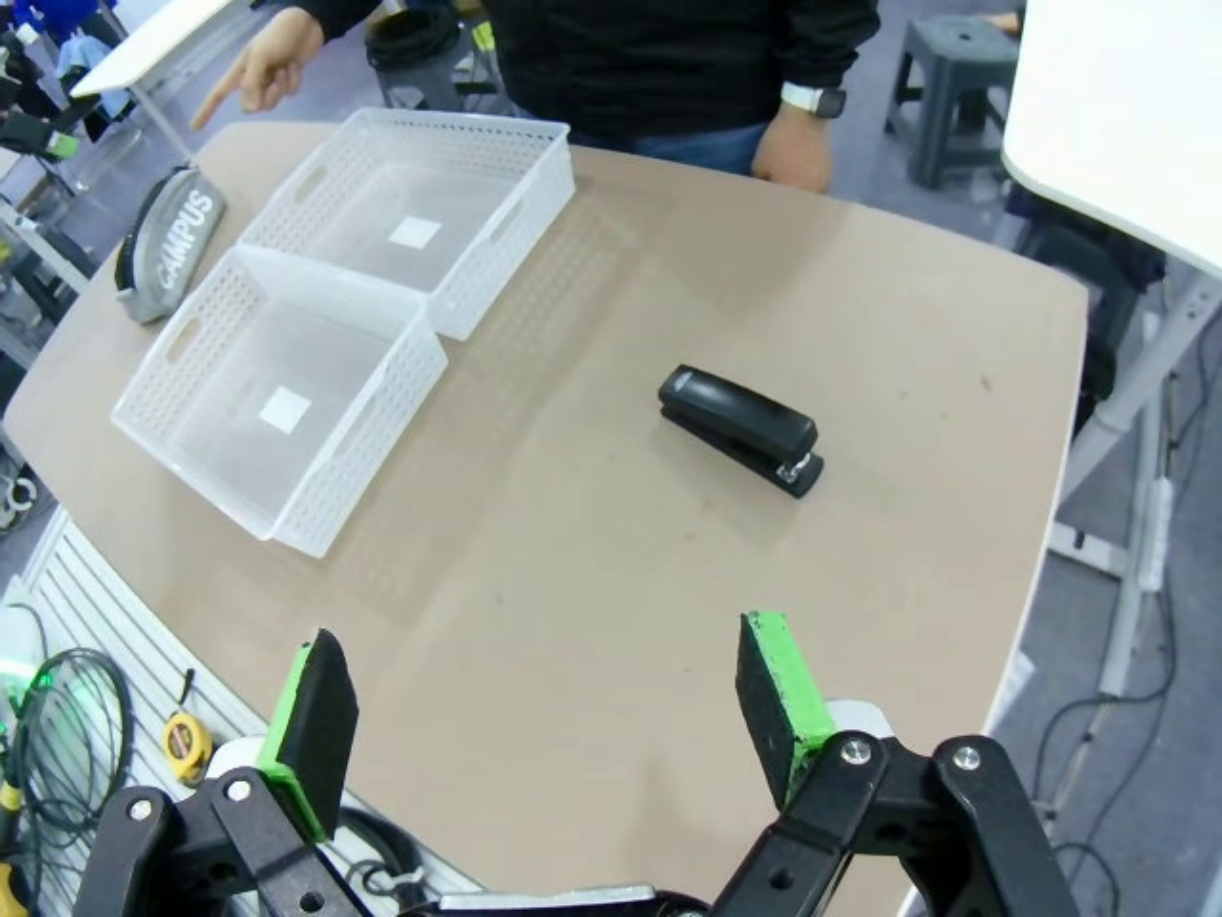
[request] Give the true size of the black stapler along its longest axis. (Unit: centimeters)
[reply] 11.8 centimetres
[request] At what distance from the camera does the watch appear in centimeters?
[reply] 56.0 centimetres
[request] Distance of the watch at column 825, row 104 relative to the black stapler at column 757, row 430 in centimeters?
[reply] 36.3 centimetres
